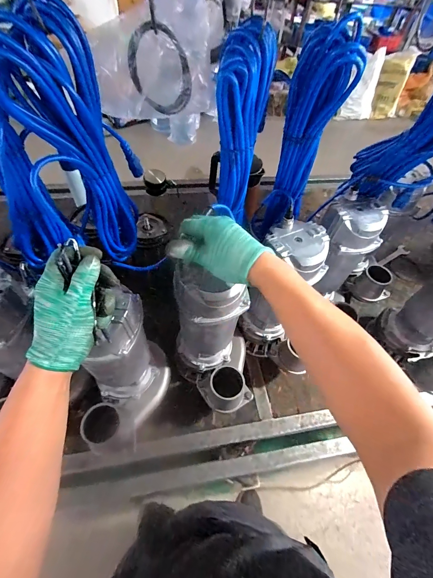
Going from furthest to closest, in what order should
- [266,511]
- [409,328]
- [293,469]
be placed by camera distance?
[293,469], [266,511], [409,328]

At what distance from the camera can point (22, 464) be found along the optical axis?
0.280m

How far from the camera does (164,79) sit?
1.134 feet

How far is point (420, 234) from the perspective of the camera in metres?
1.237

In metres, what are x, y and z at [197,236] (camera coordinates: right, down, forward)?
(-0.026, -0.071, 0.370)

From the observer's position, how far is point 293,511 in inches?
51.54

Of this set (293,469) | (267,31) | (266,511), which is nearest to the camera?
(267,31)

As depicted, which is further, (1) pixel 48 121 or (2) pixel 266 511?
(2) pixel 266 511

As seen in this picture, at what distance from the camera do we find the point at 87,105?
34.1 centimetres

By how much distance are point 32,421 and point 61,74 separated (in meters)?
0.379

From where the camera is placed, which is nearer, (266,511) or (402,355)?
(402,355)

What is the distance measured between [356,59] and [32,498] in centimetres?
59.1

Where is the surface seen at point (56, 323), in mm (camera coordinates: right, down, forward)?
(-180, 38, 309)

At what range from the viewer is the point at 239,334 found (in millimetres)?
759

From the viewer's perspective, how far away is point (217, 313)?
47.0 cm

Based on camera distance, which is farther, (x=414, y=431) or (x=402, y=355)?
(x=402, y=355)

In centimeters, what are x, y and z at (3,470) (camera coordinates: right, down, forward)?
(-21.2, 18.1, 27.4)

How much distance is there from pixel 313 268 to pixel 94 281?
372 millimetres

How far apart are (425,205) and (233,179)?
594mm

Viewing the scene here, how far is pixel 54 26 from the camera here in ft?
0.934

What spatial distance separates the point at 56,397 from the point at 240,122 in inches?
16.04

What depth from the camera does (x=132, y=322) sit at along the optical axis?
44.2cm

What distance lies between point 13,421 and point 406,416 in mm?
393
